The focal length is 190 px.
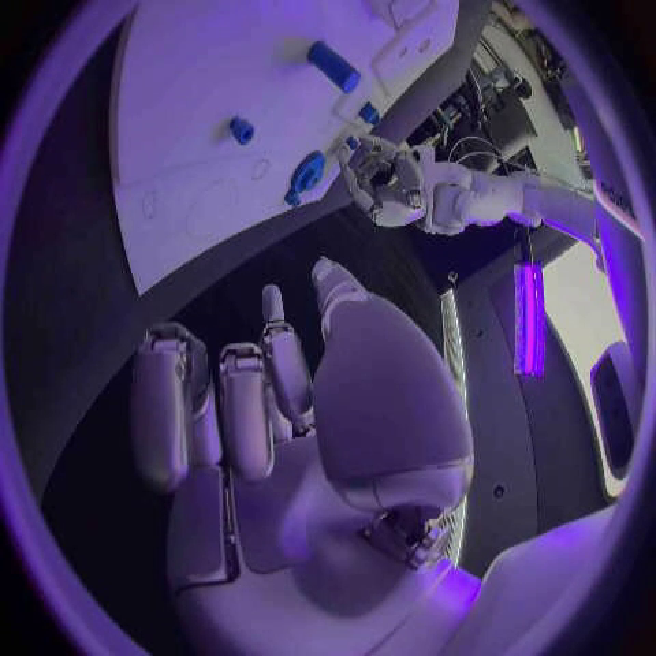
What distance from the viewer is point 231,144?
0.11 metres

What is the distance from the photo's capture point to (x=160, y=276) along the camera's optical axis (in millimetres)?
145

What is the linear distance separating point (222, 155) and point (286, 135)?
74 mm

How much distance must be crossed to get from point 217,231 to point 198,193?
0.219 feet

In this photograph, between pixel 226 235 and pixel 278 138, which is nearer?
pixel 278 138

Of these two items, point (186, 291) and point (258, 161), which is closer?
point (258, 161)

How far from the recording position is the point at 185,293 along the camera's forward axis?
231 mm

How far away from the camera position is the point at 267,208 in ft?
0.79

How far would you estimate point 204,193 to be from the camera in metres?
0.13

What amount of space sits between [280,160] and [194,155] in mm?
112

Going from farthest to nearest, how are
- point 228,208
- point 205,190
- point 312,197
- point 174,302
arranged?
1. point 312,197
2. point 174,302
3. point 228,208
4. point 205,190

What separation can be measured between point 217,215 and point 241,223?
0.05 meters

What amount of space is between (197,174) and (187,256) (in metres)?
0.09

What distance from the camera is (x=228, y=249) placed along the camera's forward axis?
26.7cm

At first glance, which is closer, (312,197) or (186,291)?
(186,291)

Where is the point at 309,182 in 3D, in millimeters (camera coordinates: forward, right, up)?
(241, -21, 173)

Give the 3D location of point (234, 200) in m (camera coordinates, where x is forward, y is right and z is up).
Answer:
(0.169, -0.097, 0.112)

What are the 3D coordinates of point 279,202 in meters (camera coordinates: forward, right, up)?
(0.257, -0.068, 0.156)

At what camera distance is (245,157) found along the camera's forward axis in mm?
133

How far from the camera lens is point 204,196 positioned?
5.05 inches

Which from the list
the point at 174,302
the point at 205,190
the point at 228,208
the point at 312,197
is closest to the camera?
the point at 205,190

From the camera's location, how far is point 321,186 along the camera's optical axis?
34.0cm

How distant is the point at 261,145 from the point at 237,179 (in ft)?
0.12
